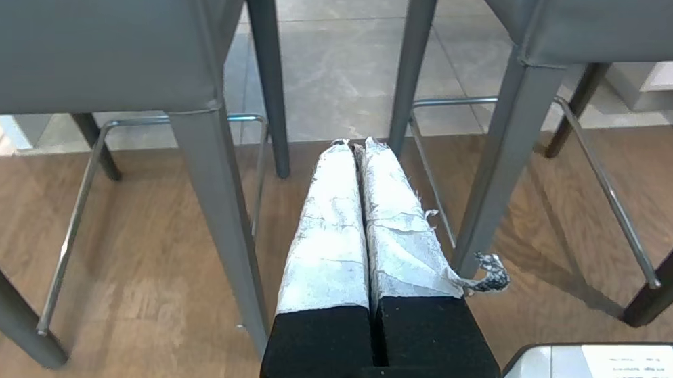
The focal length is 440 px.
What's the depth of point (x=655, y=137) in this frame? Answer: Estimated at 114.4 cm.
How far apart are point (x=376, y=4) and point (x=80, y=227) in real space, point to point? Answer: About 123.1 cm, straight-line.
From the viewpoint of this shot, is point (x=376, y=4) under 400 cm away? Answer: Yes
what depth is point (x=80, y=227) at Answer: It's 92.5 cm away.
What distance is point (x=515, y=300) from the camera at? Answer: It's roughly 84.9 cm from the lens.
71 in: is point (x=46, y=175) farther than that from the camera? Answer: No
